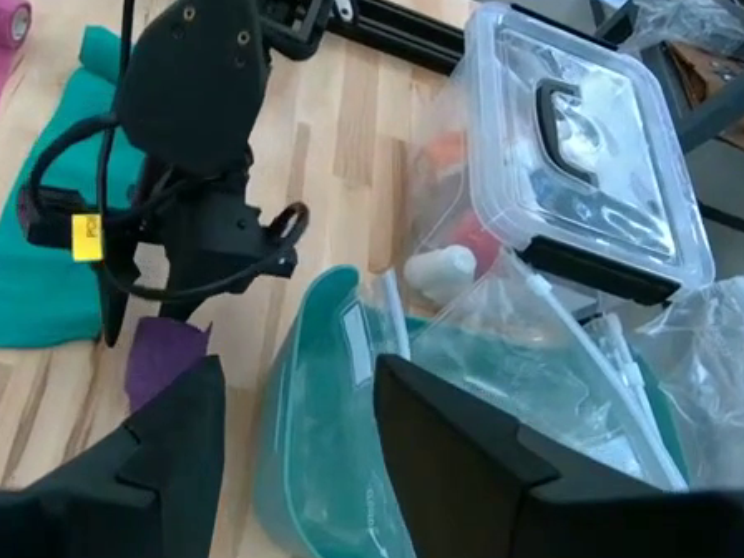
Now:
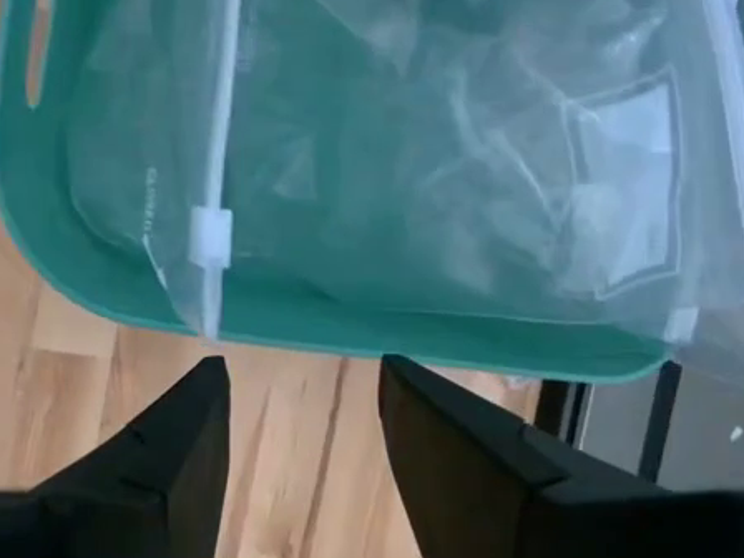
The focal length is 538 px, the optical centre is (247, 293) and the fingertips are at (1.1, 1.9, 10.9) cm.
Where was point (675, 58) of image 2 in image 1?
[623, 423]
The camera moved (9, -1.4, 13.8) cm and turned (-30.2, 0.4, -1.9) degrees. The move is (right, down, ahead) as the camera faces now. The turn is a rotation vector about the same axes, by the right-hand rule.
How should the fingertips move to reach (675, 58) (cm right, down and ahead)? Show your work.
Same point in image 1: (623, 423)
Lens distortion: small
Without the rotation = (623, 423) rotated by (30.2, -0.4, 1.9) degrees = (621, 145)
Shift in y = 145 - 58 = 87 px
Pixels from centre = 145 - 293 = -148 px
Depth = (focal length * move down - pixels from centre * move ahead) / shift = (538 * (-1.4) - (-148) * 13.8) / 87 = (-753.2 - (-2042.4)) / 87 = 1289.2 / 87 = 14.8 cm
Right of the camera = (x - centre x) * depth / focal length = (675 - 247) * 14.8 / 538 = 11.8 cm
Down from the camera = (y - centre y) * depth / focal length = (58 - 293) * 14.8 / 538 = -6.5 cm
Offset = (right, down, depth) - fingertips = (11.8, -6.5, 14.8) - (1.1, 1.9, 10.9) = (10.7, -8.4, 3.9) cm
If I closed now, would that point be between the fingertips? no
